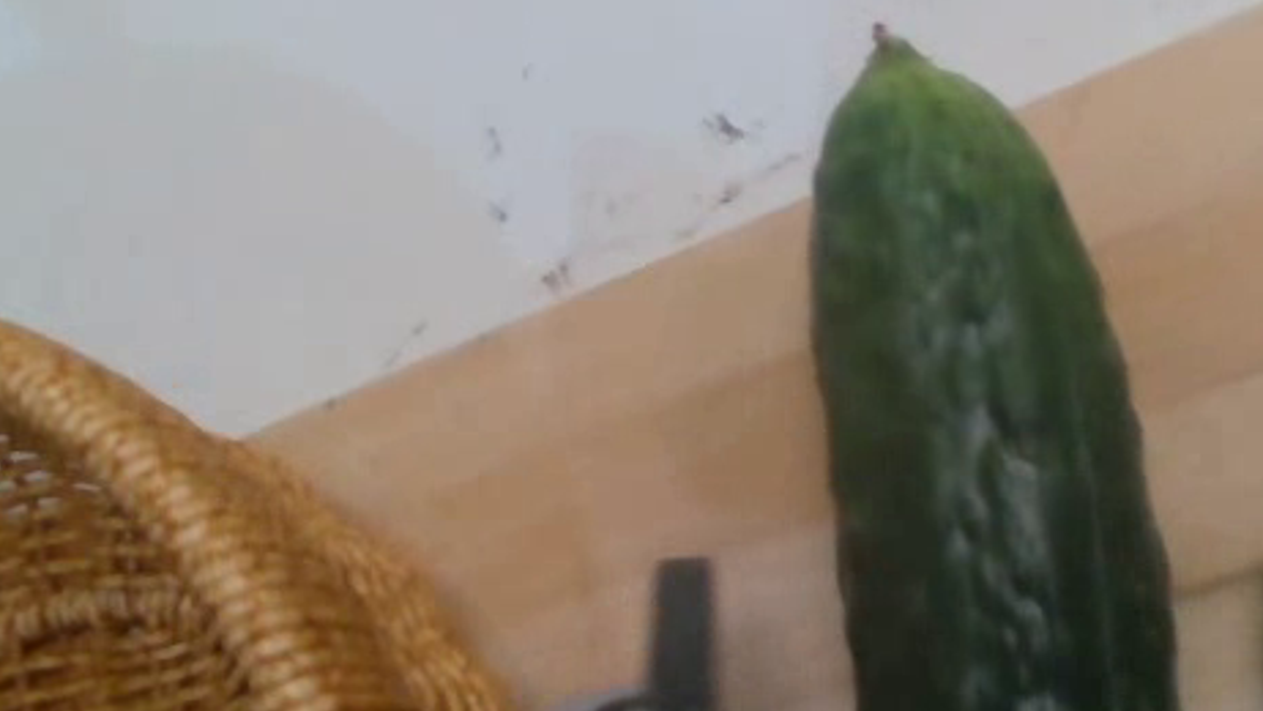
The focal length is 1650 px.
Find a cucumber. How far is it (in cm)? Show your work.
Position in the image: (1004, 575)
Edge pixels: (828, 471), (1141, 437)
Apparent span = sqrt((1141 - 828)^2 + (471 - 437)^2) = 315 px
Actual span: about 3.8 cm
Distance = focal length * actual span / apparent span = 1650 * 3.8 / 315 = 19.9 cm
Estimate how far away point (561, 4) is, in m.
0.297
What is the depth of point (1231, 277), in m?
0.226
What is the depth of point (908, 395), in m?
0.197
